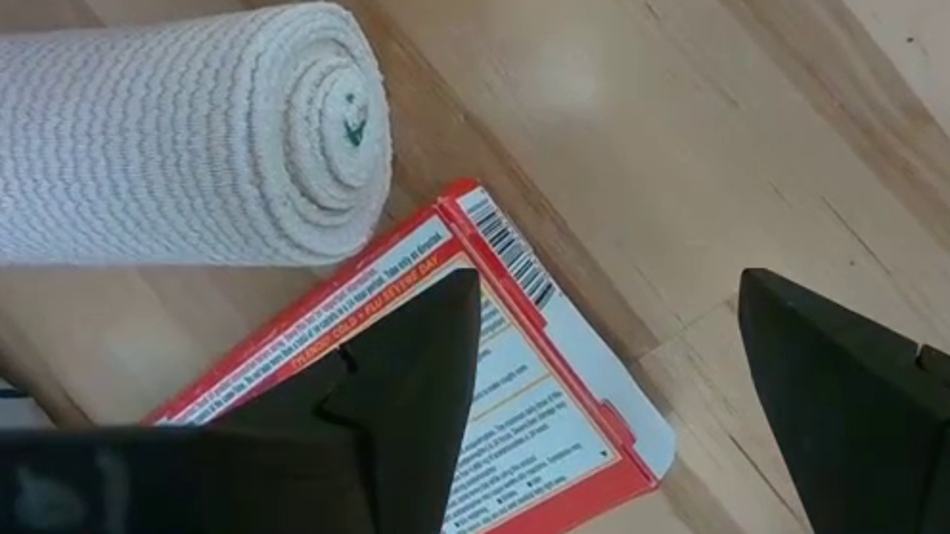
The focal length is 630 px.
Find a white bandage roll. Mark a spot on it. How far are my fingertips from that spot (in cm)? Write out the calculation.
Where the fingertips would meet: at (626, 305), depth ≈ 10.9 cm
White bandage roll: at (175, 142), depth ≈ 10.4 cm
Forward = object depth − fingertip depth = 10.4 − 10.9 = -0.5 cm
Right of the fingertips ≈ -7.6 cm
Down from the fingertips ≈ -2.8 cm
Straight-line distance = √(forward² + right² + down²) = √((-0.5)² + (-7.6)² + (-2.8)²) = 8.1 cm
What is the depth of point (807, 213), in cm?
13.2
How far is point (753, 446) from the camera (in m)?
0.15
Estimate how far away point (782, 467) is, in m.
0.15
